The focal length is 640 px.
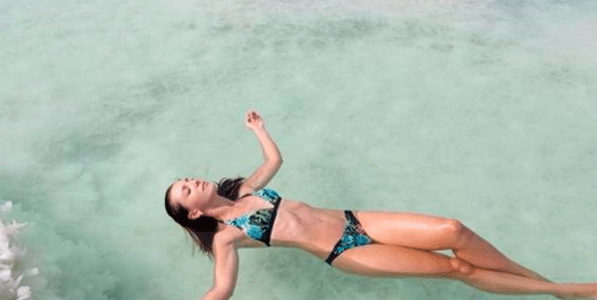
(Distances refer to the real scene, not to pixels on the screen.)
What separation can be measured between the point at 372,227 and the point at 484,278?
71cm

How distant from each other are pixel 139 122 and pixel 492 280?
10.4 feet

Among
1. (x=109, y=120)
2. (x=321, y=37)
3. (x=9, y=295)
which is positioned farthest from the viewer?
(x=321, y=37)

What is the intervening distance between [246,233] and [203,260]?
0.56 metres

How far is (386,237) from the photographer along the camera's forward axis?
3.86 metres

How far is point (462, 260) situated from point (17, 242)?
2.74 m

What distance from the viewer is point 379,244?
12.7 feet

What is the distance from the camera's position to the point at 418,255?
382cm

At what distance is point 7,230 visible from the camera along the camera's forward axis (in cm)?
380

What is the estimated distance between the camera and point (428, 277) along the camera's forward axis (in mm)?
3828

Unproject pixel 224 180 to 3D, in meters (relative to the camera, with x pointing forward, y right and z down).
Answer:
(4.17, -0.48, 0.20)

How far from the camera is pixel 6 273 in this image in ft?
11.6

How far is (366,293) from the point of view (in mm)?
4063

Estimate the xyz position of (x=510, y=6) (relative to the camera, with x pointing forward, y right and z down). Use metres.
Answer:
(7.66, 2.50, -1.68)

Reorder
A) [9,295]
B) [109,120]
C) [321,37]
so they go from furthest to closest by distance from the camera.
[321,37]
[109,120]
[9,295]

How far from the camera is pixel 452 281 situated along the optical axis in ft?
13.6

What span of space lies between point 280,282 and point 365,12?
13.7 feet

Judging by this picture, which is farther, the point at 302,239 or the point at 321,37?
the point at 321,37

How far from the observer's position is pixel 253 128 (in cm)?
453

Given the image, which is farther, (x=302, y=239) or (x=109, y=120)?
(x=109, y=120)

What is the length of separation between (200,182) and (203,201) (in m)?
0.11

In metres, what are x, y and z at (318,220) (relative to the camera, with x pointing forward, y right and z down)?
(3.93, 0.12, 0.43)
